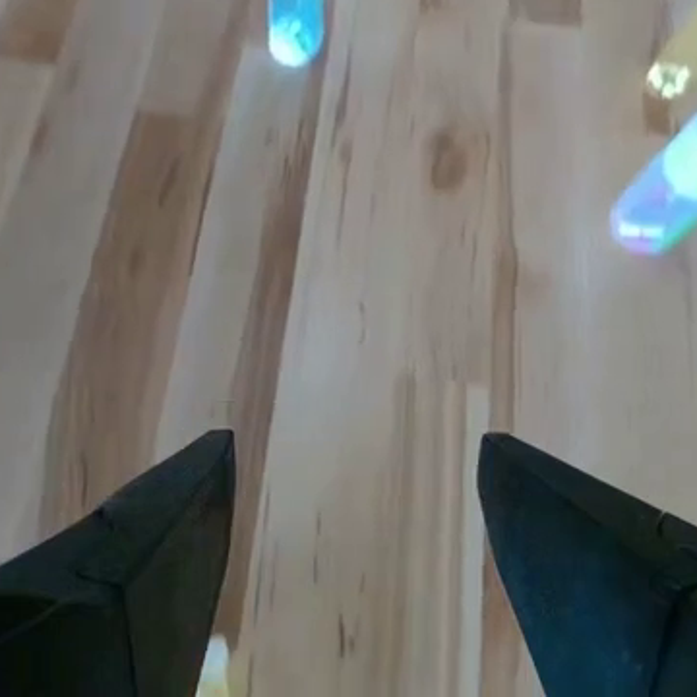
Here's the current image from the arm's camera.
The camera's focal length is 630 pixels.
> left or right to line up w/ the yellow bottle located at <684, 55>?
right
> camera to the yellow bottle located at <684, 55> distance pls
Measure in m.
0.298 m
